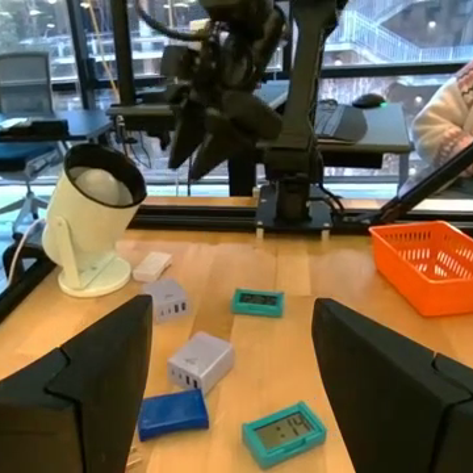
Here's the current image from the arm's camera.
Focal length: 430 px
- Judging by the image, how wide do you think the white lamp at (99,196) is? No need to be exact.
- 4 inches
